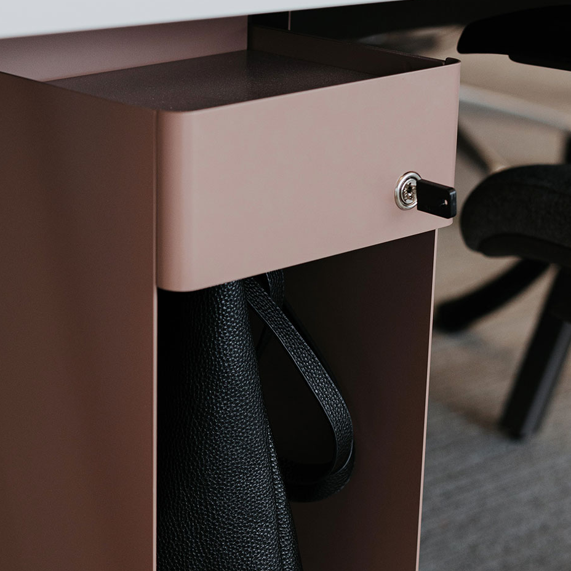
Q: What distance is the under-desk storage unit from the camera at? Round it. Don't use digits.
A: One hundred fifteen centimetres.
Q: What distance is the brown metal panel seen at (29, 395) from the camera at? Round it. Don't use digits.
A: One hundred twenty-one centimetres.
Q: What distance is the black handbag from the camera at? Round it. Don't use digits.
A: One hundred twenty-three centimetres.
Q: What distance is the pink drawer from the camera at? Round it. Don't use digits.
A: One hundred ten centimetres.
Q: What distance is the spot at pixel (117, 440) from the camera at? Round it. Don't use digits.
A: One hundred fourteen centimetres.
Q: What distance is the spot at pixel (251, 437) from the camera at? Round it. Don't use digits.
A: One hundred twenty-two centimetres.
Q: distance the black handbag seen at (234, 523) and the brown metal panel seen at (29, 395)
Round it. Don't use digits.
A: Seventeen centimetres.
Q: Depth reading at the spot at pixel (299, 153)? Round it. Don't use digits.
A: One hundred eleven centimetres.
